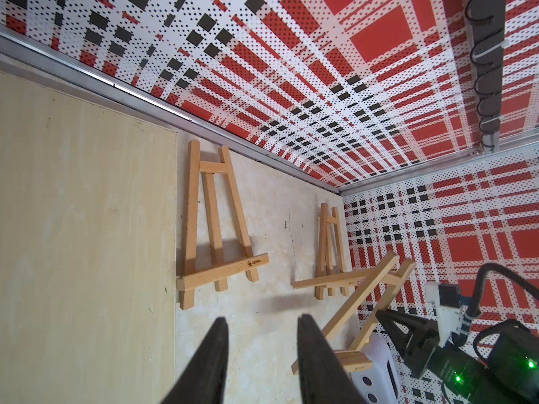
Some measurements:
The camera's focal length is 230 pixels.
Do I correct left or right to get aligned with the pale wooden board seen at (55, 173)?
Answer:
left
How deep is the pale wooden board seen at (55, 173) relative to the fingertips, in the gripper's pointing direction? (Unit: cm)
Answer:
~20.7 centimeters
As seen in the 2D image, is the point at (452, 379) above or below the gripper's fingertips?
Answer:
below
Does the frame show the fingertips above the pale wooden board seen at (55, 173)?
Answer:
no
